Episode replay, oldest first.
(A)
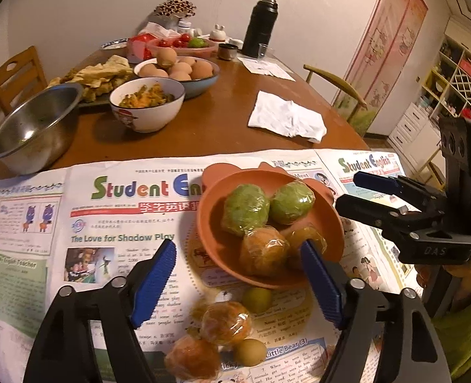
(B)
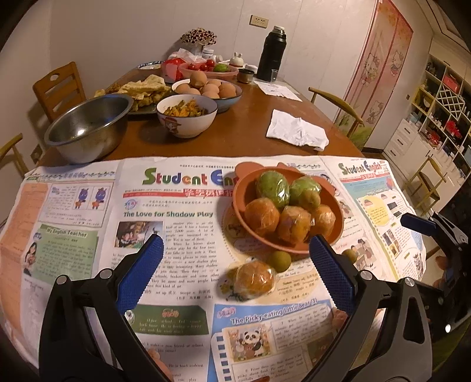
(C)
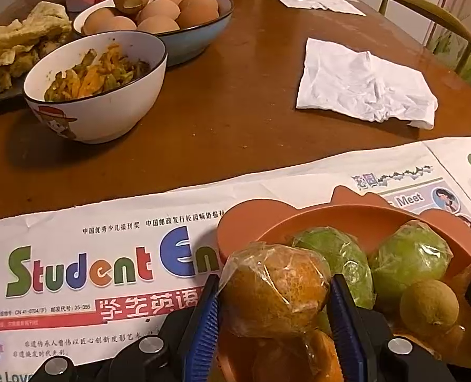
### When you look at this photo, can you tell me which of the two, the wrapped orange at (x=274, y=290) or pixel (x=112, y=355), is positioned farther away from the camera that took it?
pixel (x=112, y=355)

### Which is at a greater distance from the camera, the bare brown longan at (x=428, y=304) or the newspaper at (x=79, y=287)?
newspaper

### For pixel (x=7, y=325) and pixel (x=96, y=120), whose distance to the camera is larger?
pixel (x=96, y=120)

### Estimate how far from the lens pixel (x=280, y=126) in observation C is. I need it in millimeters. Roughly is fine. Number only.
262

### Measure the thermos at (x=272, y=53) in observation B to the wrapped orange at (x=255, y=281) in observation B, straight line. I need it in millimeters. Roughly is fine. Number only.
873

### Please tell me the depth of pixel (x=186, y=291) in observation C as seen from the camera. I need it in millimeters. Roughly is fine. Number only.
162

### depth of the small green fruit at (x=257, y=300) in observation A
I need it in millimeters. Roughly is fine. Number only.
144

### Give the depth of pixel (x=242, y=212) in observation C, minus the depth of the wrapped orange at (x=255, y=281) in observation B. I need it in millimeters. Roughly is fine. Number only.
23

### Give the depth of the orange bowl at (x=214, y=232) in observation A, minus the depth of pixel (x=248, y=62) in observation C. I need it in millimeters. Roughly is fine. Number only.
-144

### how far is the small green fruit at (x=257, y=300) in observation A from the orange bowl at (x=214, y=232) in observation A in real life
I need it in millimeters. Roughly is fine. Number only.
77

